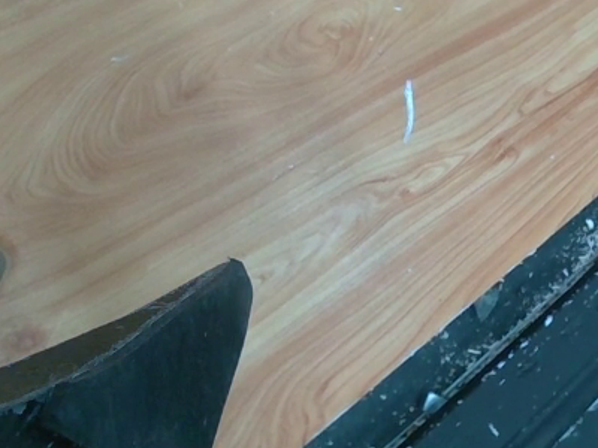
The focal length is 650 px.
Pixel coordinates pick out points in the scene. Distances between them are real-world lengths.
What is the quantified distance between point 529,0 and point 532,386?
0.233 m

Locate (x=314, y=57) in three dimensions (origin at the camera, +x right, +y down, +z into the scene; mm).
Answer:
(9, -85, 331)

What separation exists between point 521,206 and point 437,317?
0.277 feet

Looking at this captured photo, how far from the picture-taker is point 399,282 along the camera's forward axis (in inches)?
13.47

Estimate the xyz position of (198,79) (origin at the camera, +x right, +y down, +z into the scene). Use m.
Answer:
(-0.045, -0.067, 0.314)

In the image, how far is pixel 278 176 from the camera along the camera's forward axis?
324mm

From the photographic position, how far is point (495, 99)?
1.190 feet

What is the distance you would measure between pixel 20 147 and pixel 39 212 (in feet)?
0.092

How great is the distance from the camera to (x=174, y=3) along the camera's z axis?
0.312m

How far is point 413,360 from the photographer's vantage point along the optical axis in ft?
1.182

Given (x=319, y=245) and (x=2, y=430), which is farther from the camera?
(x=319, y=245)

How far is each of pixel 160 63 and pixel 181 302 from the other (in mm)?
214

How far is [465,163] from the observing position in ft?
1.167

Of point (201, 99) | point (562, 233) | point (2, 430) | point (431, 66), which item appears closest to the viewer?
point (2, 430)

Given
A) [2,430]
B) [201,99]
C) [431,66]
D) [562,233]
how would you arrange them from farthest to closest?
[562,233], [431,66], [201,99], [2,430]

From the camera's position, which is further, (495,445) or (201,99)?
(495,445)

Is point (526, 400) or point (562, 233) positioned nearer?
point (526, 400)

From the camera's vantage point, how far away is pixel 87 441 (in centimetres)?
8.9

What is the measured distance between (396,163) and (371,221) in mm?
35

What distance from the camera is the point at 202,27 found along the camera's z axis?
0.315 meters

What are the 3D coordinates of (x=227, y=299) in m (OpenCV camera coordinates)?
(-0.014, 0.015, 0.140)

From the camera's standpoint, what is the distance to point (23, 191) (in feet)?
0.963

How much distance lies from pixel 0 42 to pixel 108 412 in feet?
0.792
